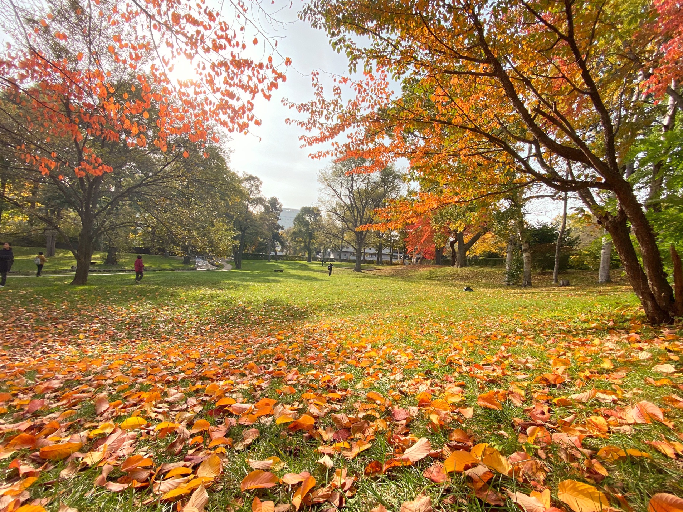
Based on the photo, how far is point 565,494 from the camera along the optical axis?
0.98m

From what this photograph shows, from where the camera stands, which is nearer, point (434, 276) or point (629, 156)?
point (629, 156)

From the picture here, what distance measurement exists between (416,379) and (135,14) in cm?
765

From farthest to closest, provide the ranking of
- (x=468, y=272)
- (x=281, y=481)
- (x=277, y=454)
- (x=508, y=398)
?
(x=468, y=272), (x=508, y=398), (x=277, y=454), (x=281, y=481)

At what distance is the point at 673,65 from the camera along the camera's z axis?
5986mm

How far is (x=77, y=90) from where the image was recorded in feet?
20.2

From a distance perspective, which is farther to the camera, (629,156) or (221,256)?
(221,256)

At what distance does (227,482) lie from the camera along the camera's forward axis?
1274mm

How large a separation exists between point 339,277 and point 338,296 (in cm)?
1198

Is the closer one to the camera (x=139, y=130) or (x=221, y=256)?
(x=139, y=130)

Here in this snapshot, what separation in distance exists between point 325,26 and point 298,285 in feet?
46.0

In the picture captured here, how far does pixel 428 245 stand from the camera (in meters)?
32.7

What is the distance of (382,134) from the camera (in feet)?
17.4

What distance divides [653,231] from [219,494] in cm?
613

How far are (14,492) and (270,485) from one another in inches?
43.4

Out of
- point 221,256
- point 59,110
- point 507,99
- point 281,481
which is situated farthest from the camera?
point 221,256

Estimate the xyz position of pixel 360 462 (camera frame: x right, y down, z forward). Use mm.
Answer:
(104, 1113, 1393)

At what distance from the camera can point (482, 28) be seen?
3.60 meters

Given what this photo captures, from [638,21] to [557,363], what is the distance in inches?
260

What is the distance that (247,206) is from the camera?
1442 inches

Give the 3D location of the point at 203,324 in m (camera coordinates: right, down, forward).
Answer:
(-3.79, 1.88, 7.17)

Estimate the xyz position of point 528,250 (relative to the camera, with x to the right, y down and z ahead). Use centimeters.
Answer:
(1074, -29, 1486)

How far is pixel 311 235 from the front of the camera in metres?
57.4
